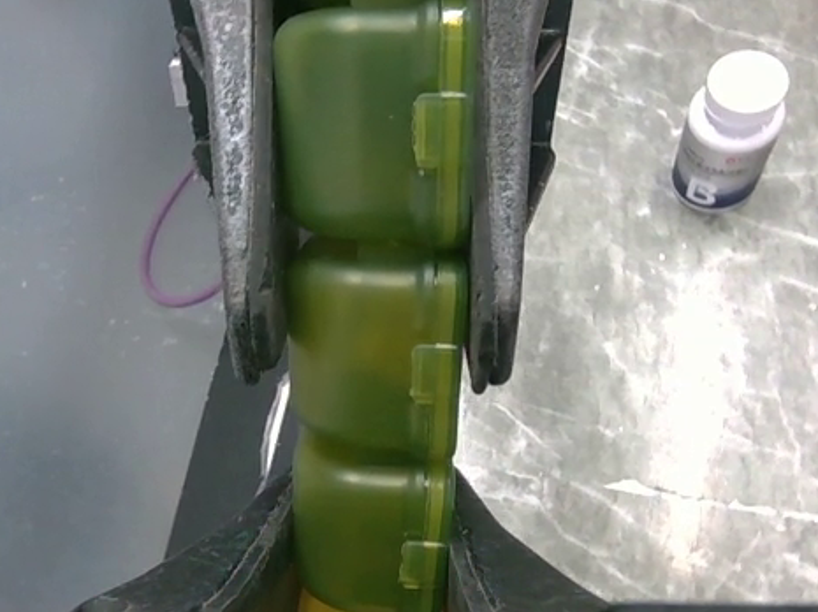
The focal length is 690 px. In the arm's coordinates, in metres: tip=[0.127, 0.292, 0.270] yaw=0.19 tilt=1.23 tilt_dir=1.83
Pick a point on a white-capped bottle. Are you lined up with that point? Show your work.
White-capped bottle: pixel (734, 118)
Going straight down, the gripper lands at: (373, 483)
Offset right in the picture ≈ 0.147 m
Offset up in the picture ≈ 0.229 m
Picture right, in the arm's axes = (cos(yaw), sin(yaw)) = (cos(0.19), sin(0.19)) = (0.982, 0.189)
Picture up, in the arm's axes = (-sin(yaw), cos(yaw)) = (-0.189, 0.982)
Move = offset right × picture right + offset up × picture up = 0.147 × (0.982, 0.189) + 0.229 × (-0.189, 0.982) = (0.101, 0.253) m
Target = tip + move = (0.127, 0.292) + (0.101, 0.253) = (0.228, 0.545) m
Distance to move = √(0.101² + 0.253²) = 0.272 m
Lined up (within 0.02 m)? 0.272 ≥ 0.02, so no
